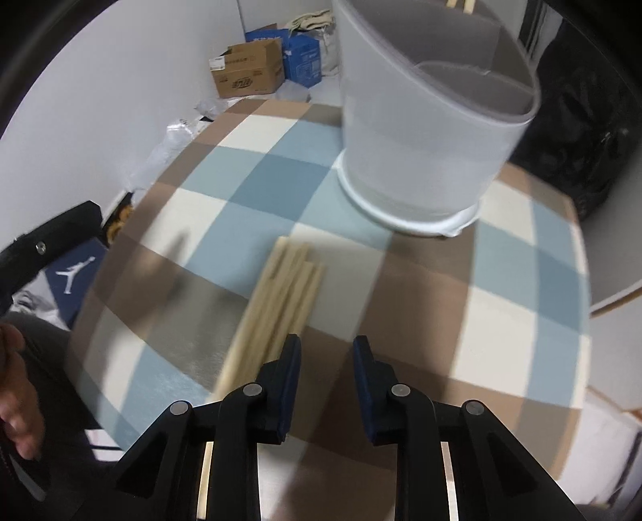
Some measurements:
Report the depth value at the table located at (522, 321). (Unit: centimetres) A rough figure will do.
13 cm
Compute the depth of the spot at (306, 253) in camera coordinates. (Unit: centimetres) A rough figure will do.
16 cm
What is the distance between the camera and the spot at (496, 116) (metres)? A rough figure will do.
0.07 m
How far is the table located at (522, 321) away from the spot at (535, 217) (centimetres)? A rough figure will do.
11 cm
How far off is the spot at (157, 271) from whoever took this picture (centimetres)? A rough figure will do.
16 cm
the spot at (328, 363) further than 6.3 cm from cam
Yes
